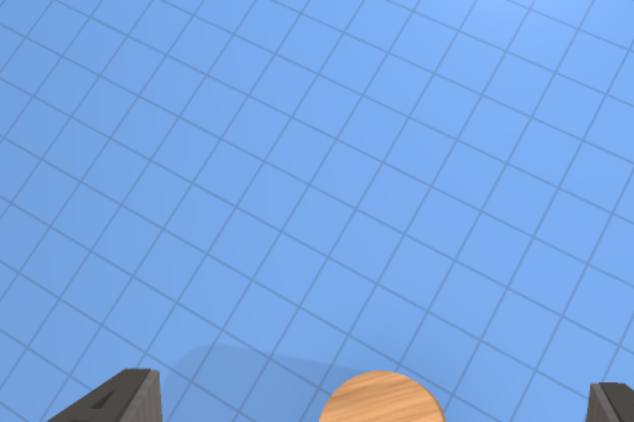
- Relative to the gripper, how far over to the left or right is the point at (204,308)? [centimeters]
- Left: 7.2 cm.
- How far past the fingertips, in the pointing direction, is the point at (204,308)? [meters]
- 0.157 m.
